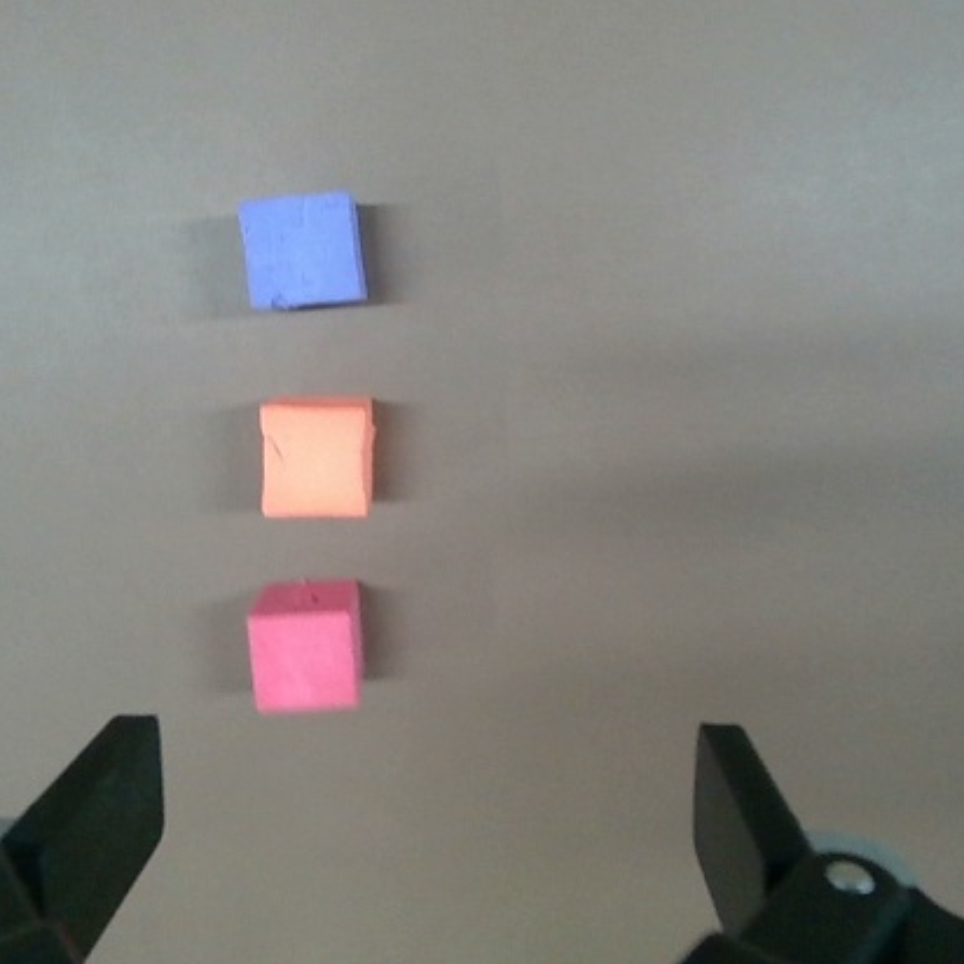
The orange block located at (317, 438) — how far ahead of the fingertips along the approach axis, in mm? About 352 millimetres.
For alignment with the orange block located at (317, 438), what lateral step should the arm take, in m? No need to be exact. 0.09 metres left.
